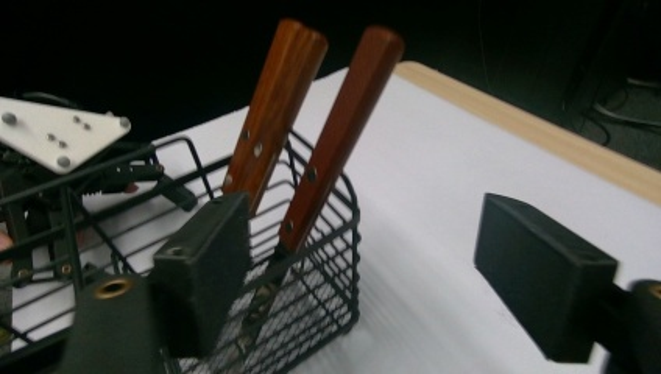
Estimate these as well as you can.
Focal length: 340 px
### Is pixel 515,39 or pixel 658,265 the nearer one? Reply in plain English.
That would be pixel 658,265.

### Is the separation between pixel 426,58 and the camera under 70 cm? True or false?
False

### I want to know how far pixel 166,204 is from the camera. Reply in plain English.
It's roughly 34.2 cm from the lens.

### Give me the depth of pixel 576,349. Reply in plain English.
It's roughly 6.9 cm from the lens.

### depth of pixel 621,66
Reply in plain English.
It's about 142.5 cm away.

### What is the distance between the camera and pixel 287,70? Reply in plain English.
That's 15.9 cm.

